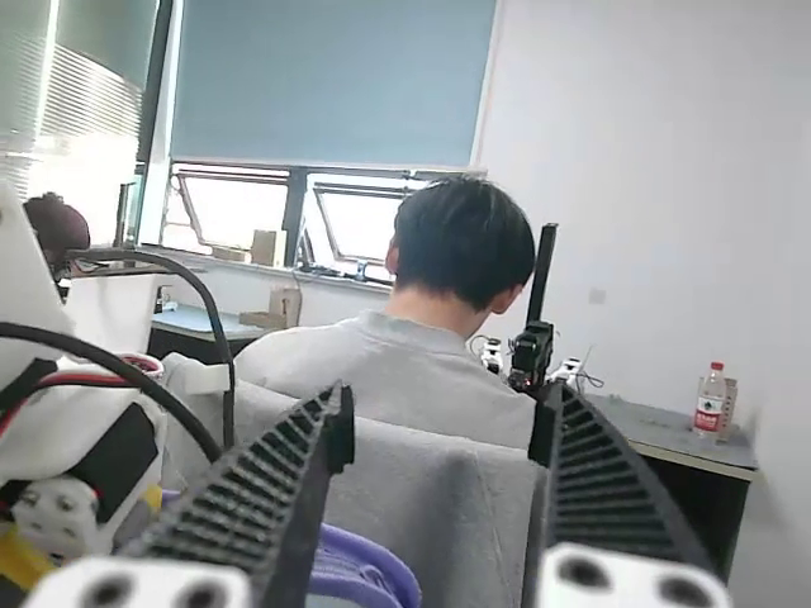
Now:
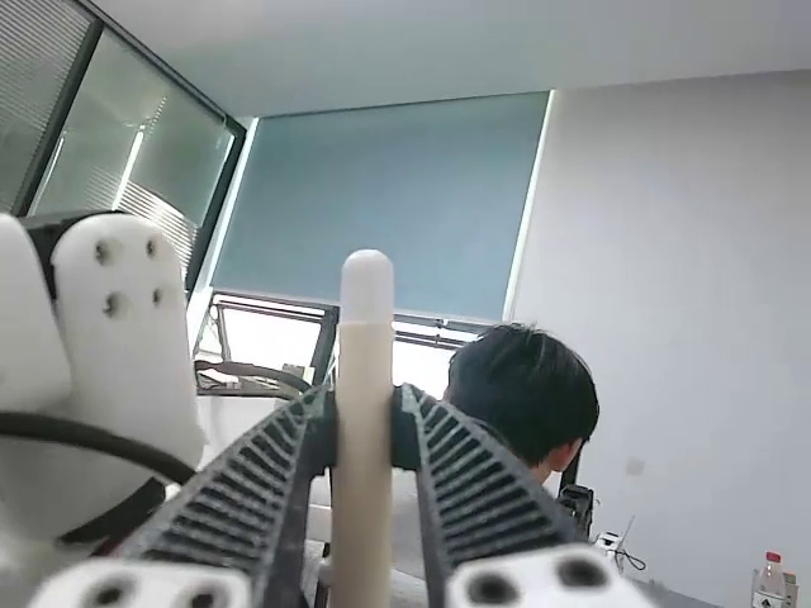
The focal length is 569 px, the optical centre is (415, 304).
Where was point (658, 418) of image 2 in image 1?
[621, 252]
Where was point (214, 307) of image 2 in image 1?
[175, 177]
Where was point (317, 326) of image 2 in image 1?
[284, 188]
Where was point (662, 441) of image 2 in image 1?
[624, 273]
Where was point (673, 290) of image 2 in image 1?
[639, 122]
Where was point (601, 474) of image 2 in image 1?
[566, 305]
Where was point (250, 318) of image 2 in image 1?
[213, 185]
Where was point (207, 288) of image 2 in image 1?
[164, 157]
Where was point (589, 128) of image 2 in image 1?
out of view
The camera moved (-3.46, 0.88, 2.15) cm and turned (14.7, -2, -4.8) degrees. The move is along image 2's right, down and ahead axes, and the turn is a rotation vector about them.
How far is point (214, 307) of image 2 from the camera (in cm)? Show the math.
In image 1: (175, 177)
Lens distortion: small
Corrected for the turn = (175, 177) rotated by (-14.7, 2, 4.8) degrees = (209, 308)
Parallax in x = 209 - 214 = -5 px, too small to triangulate
Depth ≈ 307.6 cm
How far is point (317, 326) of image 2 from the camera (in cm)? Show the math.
In image 1: (284, 188)
Lens distortion: small
Corrected for the turn = (284, 188) rotated by (-14.7, 2, 4.8) degrees = (311, 326)
Parallax in x = 311 - 317 = -6 px, too small to triangulate
Depth ≈ 271.7 cm
